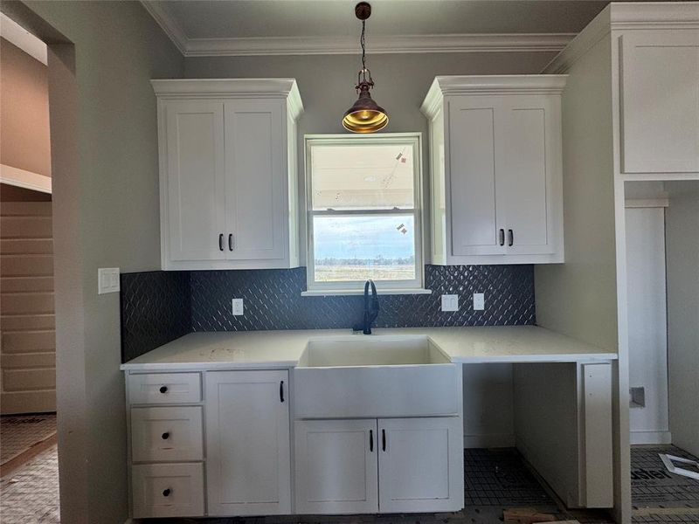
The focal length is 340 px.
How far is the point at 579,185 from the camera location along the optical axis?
1954 millimetres

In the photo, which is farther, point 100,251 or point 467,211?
point 467,211

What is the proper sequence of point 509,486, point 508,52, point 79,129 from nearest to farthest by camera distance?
point 79,129, point 509,486, point 508,52

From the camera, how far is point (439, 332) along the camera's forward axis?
7.61 ft

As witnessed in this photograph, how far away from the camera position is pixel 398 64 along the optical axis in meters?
2.46

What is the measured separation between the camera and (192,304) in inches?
96.6

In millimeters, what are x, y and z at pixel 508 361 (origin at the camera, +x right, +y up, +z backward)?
(802, -499, -1726)

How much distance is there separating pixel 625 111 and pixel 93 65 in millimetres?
2513

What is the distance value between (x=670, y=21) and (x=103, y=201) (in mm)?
2835

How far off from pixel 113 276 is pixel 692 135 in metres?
2.88

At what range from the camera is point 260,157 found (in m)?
2.06

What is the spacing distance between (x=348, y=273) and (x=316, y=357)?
0.63 metres

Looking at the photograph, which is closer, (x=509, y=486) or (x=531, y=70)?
(x=509, y=486)

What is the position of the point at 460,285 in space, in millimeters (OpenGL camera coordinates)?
(804, -167, -2475)

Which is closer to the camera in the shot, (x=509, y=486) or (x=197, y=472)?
(x=197, y=472)

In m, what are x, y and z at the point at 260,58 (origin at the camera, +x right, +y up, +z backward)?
(-0.63, 1.46, -2.45)

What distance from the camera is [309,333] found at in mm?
2361

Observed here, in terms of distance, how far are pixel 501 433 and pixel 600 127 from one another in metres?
2.08

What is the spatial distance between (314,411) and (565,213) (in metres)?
1.86

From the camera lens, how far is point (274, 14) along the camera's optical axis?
214 centimetres

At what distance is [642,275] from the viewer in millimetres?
2355

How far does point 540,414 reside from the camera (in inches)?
83.4

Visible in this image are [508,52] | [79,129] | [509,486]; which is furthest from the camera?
[508,52]
